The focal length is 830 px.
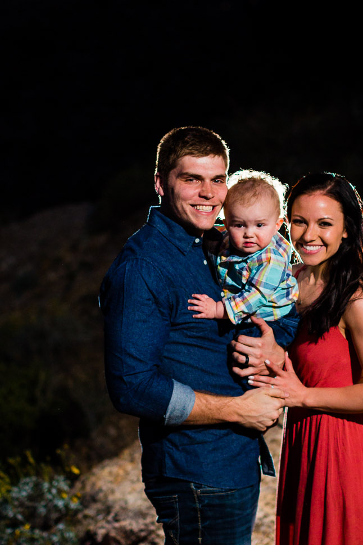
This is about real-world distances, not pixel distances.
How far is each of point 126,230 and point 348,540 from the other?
10271 mm

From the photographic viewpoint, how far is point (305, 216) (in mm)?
2352

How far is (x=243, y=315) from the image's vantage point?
2.35 meters

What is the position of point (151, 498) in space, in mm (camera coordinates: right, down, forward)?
(-87, 675, 2528)

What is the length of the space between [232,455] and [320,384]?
336 millimetres

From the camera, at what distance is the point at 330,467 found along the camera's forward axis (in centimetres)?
253

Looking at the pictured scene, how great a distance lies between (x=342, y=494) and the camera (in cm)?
254

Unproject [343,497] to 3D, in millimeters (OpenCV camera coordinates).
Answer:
(496, 688, 2538)

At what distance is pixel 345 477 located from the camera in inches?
99.6

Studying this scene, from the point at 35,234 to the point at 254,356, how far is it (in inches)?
490

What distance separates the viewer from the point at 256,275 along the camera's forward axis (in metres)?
2.34

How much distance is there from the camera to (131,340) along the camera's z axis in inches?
89.1

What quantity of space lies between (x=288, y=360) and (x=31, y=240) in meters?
12.2

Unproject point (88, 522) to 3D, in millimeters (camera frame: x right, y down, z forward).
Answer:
(-568, 1539, 5243)

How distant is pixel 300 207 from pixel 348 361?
50 centimetres

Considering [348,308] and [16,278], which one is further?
[16,278]

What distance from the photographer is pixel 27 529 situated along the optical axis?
5.11 metres

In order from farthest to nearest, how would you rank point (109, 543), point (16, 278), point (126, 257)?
point (16, 278), point (109, 543), point (126, 257)

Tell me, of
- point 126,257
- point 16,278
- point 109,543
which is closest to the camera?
point 126,257

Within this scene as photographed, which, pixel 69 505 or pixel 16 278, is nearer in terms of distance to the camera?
pixel 69 505

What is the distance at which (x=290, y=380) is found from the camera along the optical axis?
2.40 metres

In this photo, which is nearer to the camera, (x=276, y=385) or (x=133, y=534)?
(x=276, y=385)

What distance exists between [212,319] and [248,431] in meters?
0.35
